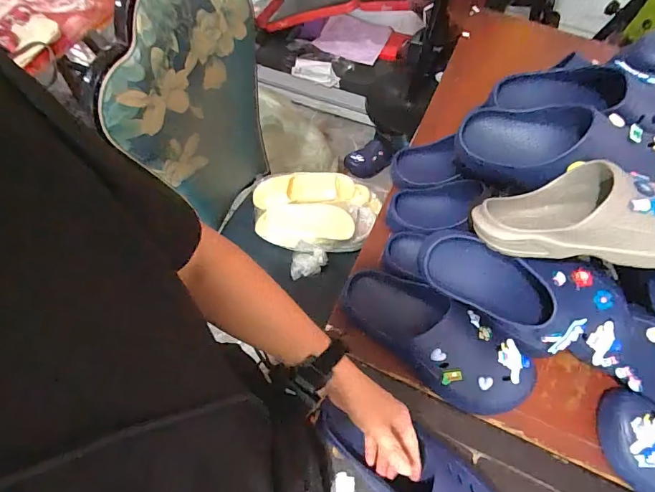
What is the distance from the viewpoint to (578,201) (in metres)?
0.518

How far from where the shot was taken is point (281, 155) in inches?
61.25

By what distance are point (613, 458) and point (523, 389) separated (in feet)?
0.485

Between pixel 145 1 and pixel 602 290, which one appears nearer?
pixel 602 290

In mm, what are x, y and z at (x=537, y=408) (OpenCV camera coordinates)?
(315, 243, 597)

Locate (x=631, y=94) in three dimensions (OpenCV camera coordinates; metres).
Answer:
(0.425, -0.212, 0.558)

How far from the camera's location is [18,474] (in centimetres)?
17.1

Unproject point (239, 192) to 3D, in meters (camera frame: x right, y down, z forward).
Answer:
(-0.247, -0.150, 1.125)

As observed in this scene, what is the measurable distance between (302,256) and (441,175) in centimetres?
49.2

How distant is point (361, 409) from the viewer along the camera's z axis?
450 millimetres

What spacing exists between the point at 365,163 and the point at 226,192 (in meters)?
0.852

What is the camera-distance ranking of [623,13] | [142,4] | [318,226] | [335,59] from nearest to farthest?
[142,4] → [318,226] → [623,13] → [335,59]

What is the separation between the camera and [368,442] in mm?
503

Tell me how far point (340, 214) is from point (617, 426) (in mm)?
723

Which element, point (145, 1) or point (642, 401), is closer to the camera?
point (642, 401)

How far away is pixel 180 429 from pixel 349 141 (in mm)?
1843

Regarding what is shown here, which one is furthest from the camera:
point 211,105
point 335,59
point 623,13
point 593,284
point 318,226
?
point 335,59

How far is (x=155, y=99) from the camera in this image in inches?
28.90

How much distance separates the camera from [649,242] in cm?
43.1

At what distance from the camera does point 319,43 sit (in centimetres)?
205.9

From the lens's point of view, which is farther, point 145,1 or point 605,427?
point 145,1

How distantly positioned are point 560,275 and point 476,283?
4.15 inches

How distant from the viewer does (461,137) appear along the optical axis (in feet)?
2.063
